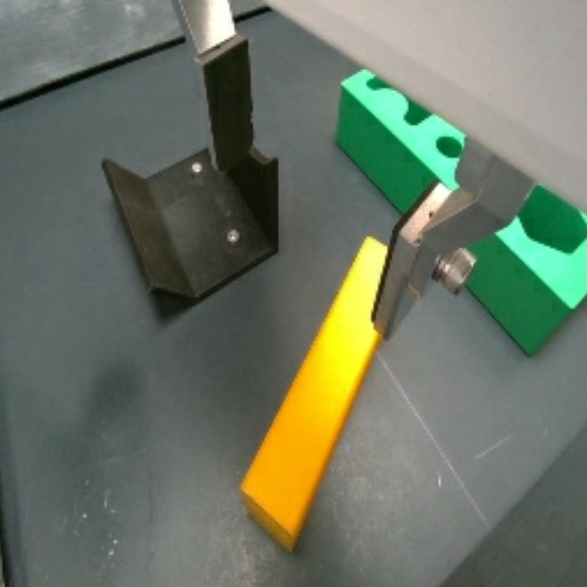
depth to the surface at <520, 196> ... 9 cm
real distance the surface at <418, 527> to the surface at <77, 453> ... 22 cm
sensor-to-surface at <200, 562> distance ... 21 cm
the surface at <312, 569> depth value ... 21 cm
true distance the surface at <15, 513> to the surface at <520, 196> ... 29 cm
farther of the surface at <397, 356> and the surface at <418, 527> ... the surface at <397, 356>
